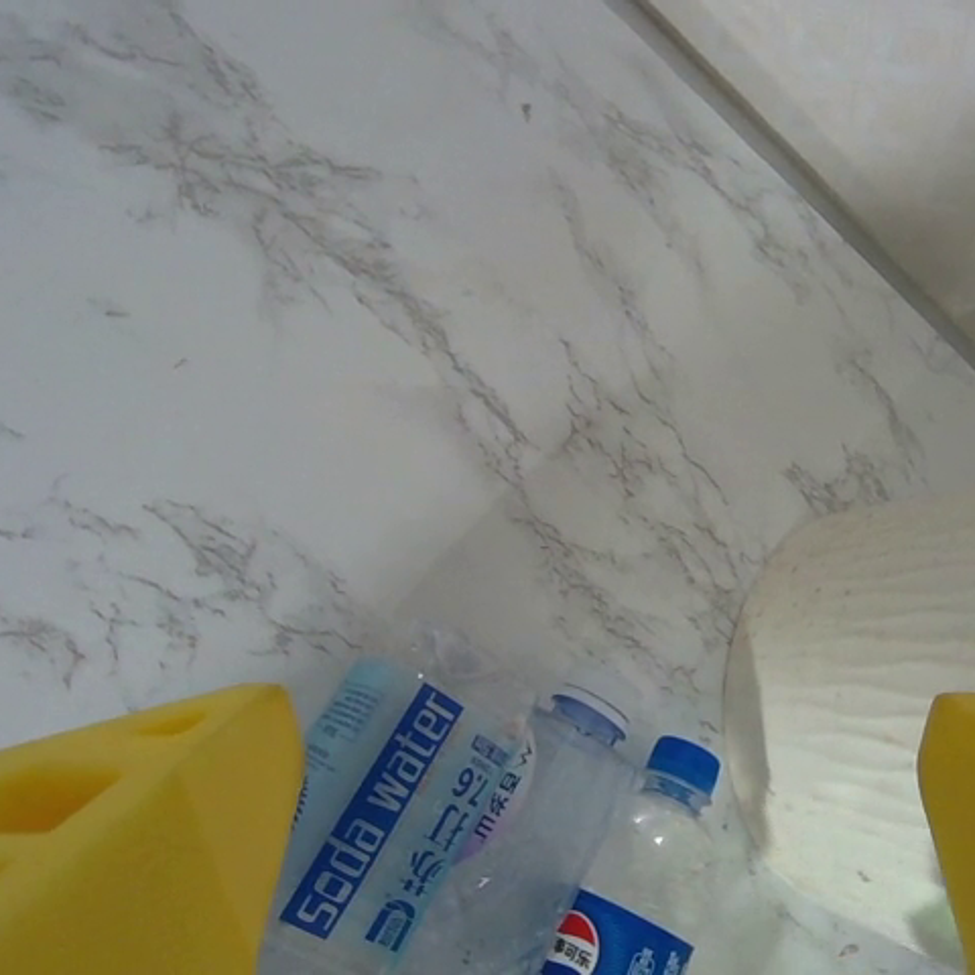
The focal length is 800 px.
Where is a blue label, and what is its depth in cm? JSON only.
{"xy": [328, 888], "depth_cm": 22.8}
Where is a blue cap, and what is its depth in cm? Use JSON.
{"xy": [679, 760], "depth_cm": 33.4}
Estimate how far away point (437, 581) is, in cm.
32.0
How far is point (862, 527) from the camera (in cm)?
39.3
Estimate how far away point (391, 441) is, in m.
0.316
